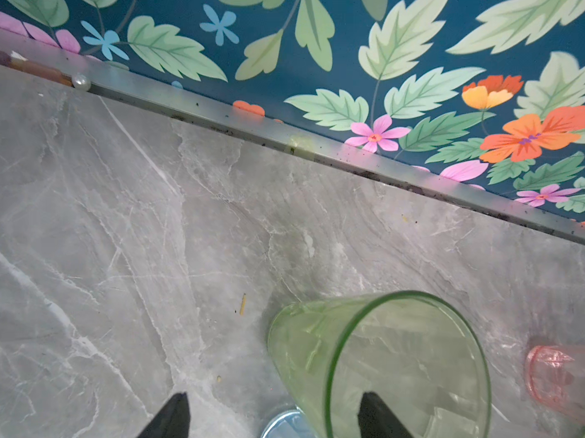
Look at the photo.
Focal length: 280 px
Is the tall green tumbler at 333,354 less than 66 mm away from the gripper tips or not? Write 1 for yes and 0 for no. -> 1
